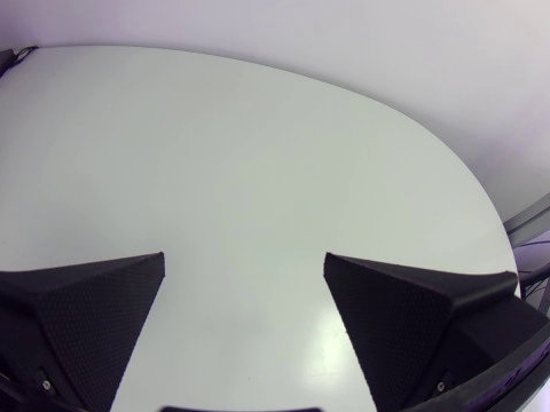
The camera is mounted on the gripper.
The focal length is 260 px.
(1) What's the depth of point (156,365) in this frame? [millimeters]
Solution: I'd say 255 mm.
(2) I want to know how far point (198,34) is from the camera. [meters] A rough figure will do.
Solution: The depth is 0.48 m.
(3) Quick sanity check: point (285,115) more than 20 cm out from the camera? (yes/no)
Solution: Yes.
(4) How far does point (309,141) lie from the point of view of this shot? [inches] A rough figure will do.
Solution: Maybe 17 in.
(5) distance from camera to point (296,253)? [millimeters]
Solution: I'd estimate 346 mm.
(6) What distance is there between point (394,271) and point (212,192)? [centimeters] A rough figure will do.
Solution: Best guess: 32 cm.
